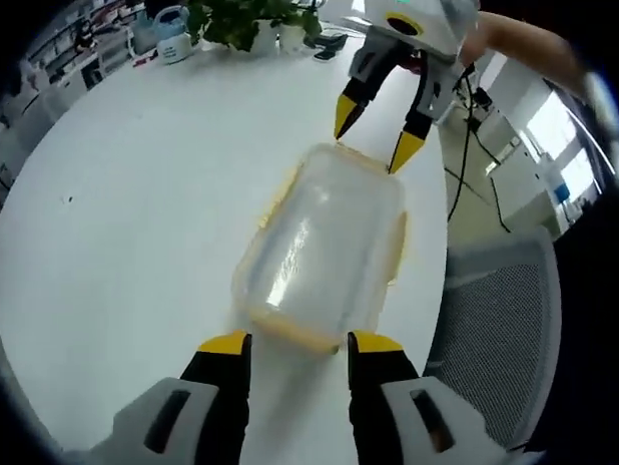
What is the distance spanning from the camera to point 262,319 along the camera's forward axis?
0.614ft

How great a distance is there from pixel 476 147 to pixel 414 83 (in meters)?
2.591

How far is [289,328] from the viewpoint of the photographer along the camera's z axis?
187 millimetres

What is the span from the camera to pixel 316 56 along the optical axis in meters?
0.496

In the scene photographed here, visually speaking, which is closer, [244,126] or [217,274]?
[217,274]

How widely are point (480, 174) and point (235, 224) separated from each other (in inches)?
107.61

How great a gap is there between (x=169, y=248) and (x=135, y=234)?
2.26 inches

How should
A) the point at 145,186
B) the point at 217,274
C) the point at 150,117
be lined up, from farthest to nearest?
the point at 150,117
the point at 145,186
the point at 217,274

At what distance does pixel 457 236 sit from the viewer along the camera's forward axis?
132.7 cm

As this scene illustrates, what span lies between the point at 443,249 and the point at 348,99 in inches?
9.82

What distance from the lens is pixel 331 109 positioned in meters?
0.361

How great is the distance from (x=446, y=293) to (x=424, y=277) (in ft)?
0.213

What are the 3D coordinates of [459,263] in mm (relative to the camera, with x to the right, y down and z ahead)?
(227, 45, 262)

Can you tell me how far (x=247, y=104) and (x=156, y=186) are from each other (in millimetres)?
216

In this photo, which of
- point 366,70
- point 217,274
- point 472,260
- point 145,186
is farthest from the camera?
point 472,260

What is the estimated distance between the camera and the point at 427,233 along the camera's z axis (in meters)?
0.283

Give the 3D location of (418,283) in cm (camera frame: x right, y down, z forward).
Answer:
(14.0, 6.5, 24.4)

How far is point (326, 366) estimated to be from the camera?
18.2 cm

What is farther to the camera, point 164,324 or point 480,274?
point 480,274

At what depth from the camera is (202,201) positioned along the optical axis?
229 millimetres

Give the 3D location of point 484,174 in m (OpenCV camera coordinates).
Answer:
(2.141, -0.714, 1.879)

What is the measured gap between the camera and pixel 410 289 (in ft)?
0.781

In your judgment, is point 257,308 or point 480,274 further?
point 480,274
